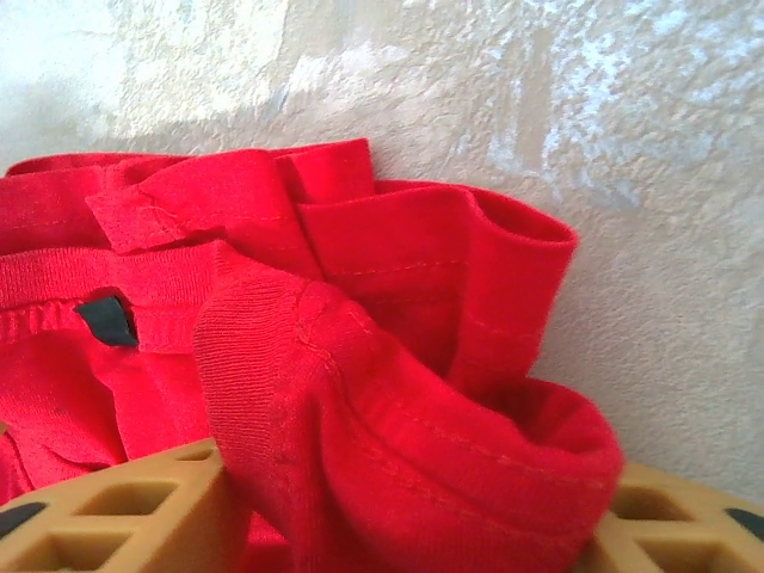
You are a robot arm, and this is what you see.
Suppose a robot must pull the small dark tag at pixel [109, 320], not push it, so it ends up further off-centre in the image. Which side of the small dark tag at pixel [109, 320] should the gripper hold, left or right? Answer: Left.
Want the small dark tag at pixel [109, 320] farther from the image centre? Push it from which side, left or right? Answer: Right.
